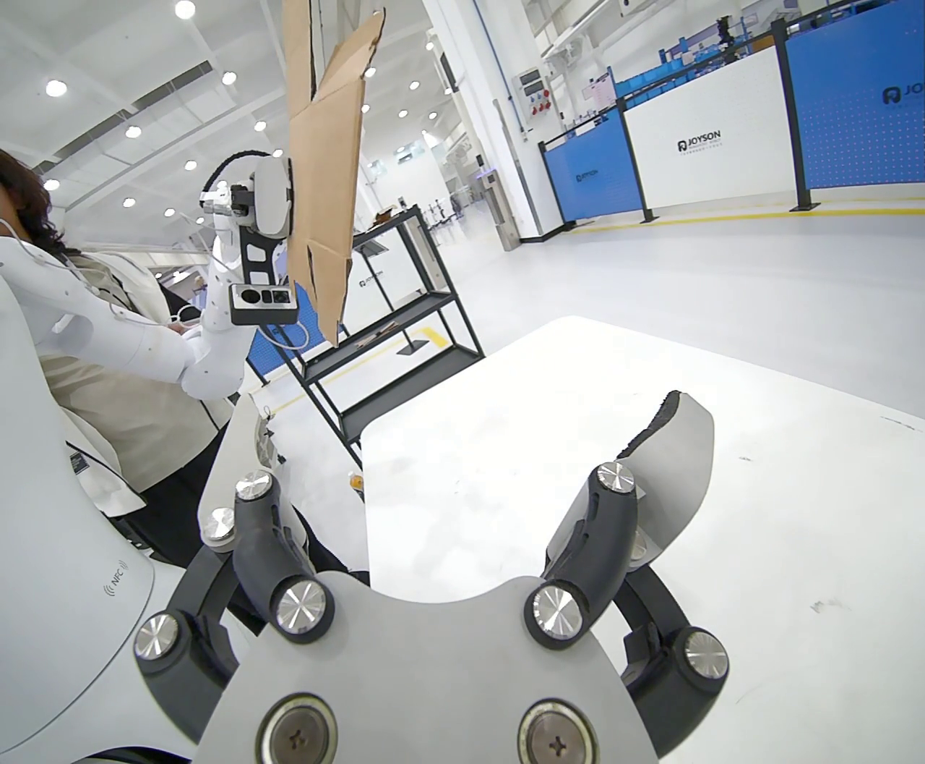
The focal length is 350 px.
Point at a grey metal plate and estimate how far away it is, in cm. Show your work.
Location: (444, 683)
Opposite edges: (238, 668), (613, 668)
Size in the image = 613 - 238 = 375 px
Physical size ≈ 5.8 cm
Distance from the camera = focal length · physical size / size in the image = 350 · 5.8 / 375 = 5.4 cm
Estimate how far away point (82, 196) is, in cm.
363.0
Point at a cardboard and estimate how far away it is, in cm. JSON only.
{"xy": [326, 118], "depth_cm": 17.0}
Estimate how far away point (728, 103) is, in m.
2.227
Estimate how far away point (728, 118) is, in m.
2.287
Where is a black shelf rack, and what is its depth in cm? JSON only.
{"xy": [390, 327], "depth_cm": 153.0}
